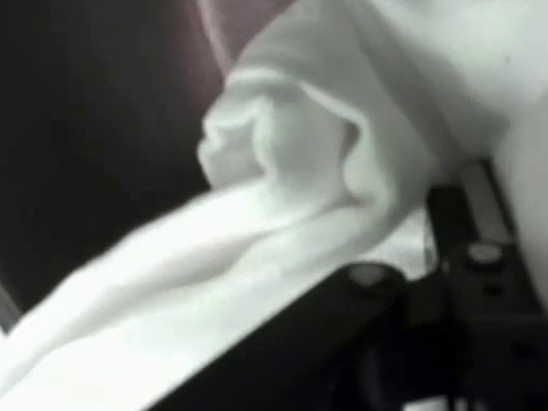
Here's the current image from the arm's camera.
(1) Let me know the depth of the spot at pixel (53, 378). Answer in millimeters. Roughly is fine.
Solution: Approximately 152 mm
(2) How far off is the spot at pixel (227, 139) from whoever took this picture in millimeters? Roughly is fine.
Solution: Approximately 168 mm
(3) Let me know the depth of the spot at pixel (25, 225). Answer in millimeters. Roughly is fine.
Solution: Approximately 175 mm
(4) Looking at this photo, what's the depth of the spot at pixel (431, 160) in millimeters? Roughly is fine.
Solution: Approximately 158 mm
